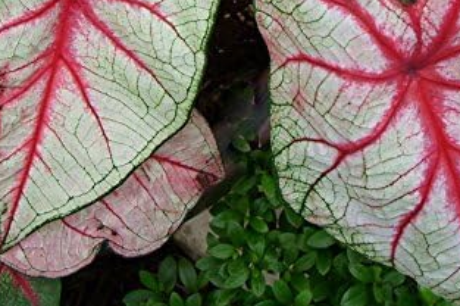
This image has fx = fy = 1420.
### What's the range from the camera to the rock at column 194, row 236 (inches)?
38.3 in

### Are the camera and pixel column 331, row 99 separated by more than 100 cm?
no

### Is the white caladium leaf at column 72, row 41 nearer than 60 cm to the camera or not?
no

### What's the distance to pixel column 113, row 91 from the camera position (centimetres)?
73.9 cm

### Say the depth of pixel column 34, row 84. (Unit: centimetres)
73.9 cm

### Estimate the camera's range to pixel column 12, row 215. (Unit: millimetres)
727 mm

